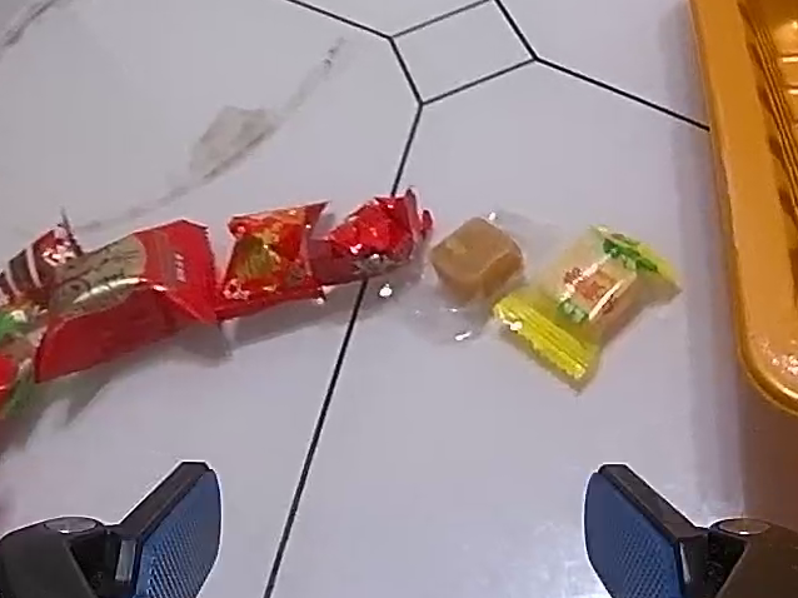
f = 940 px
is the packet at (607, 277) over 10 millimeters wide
yes
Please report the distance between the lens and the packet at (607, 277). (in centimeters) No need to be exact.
25 centimeters
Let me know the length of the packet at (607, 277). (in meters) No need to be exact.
0.04 meters
